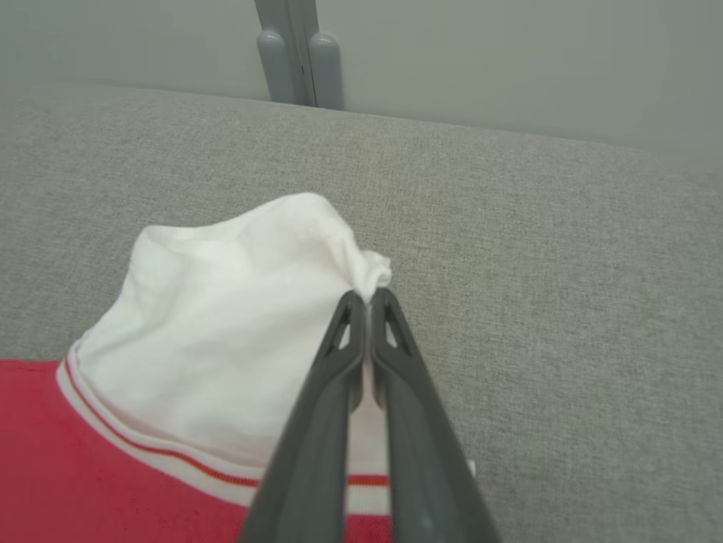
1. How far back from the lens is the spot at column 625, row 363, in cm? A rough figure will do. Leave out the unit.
16
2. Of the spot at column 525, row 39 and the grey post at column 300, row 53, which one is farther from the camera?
grey post at column 300, row 53
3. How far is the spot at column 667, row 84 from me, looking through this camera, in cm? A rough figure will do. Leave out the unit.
42
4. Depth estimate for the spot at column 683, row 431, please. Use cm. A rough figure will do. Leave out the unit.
15
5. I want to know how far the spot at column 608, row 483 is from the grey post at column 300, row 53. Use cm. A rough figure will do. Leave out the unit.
54
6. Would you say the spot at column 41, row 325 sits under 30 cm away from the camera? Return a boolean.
True
